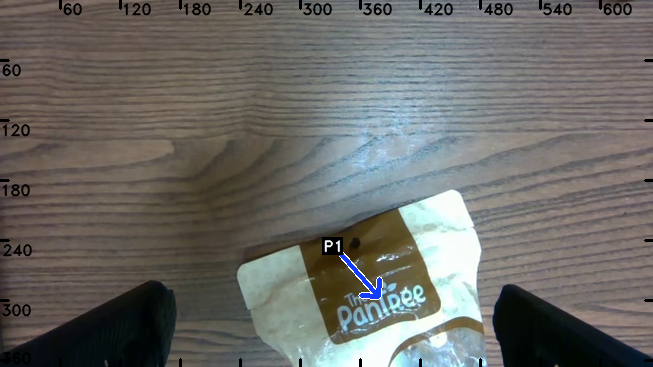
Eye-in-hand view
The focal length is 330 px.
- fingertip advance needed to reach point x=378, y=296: 7.8 cm.
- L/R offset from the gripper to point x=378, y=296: Right 3.1 cm.
